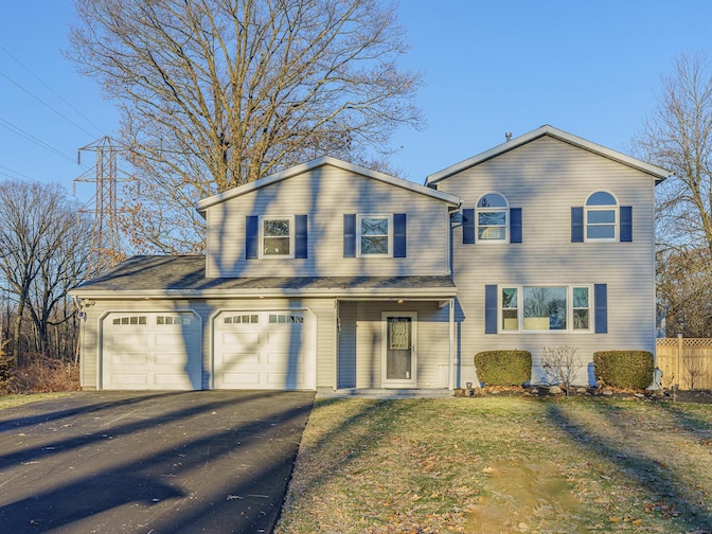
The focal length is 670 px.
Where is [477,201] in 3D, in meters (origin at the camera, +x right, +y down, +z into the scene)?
(3.14, -1.70, 17.61)

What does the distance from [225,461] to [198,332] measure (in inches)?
309

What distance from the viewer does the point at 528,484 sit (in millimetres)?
7321

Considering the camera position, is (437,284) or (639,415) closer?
(639,415)

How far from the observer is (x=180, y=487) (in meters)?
6.91

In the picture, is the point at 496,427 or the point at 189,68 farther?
the point at 189,68

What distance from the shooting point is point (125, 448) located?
347 inches

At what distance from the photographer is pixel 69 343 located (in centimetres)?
3941

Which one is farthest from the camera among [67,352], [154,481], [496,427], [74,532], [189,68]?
[67,352]

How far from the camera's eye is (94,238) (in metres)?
28.6

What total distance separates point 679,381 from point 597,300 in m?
2.93

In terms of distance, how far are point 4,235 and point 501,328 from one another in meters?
29.6

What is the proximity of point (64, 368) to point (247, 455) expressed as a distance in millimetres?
16003

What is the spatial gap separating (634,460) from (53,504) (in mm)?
6848

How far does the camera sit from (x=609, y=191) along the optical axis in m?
17.5

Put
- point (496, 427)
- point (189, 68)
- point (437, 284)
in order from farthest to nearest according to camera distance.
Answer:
point (189, 68)
point (437, 284)
point (496, 427)

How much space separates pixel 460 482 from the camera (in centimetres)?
735

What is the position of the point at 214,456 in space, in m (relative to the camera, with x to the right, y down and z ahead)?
(-1.83, 2.44, 8.47)

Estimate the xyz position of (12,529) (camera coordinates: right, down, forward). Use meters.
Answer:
(-2.91, 2.22, 5.43)

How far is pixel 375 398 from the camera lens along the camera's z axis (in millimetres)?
14469

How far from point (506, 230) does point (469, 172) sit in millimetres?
1796

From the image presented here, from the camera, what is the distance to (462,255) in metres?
17.5

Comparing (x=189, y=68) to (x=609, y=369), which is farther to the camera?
(x=189, y=68)
